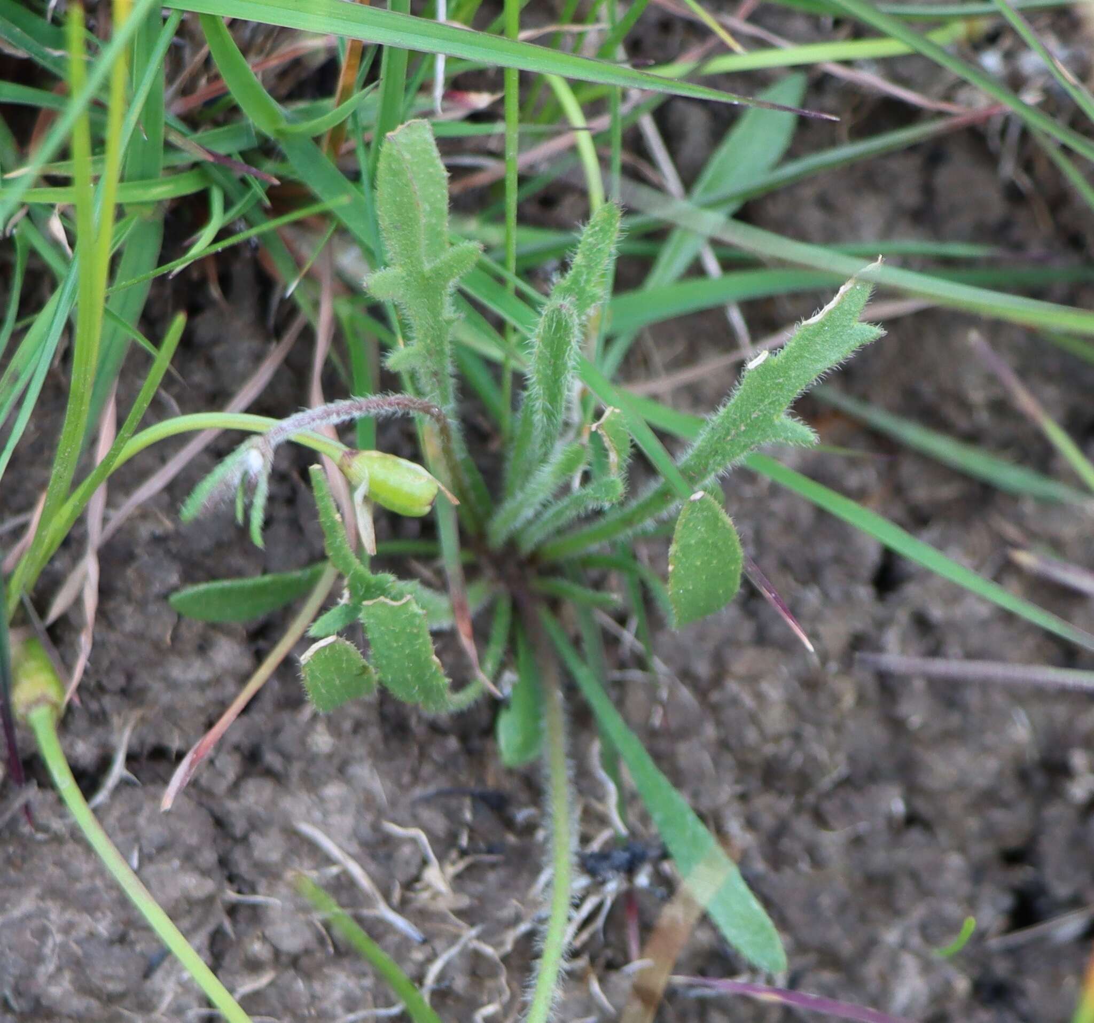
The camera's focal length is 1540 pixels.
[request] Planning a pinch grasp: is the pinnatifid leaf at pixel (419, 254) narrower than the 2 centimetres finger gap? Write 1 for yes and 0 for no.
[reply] 1
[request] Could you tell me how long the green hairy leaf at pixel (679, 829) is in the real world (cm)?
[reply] 3.8 centimetres
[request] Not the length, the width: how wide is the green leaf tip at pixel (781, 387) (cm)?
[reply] 0.8 centimetres
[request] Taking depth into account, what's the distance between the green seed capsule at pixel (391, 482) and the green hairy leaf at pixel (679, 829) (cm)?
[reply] 4.5 centimetres
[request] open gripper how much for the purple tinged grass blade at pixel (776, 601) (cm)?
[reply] 0.1 centimetres
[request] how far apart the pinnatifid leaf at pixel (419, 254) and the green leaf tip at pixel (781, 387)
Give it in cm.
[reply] 3.1 centimetres
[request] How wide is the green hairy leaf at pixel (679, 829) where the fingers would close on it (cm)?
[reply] 0.4 centimetres
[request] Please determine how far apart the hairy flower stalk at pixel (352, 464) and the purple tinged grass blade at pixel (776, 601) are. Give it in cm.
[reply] 3.6 centimetres
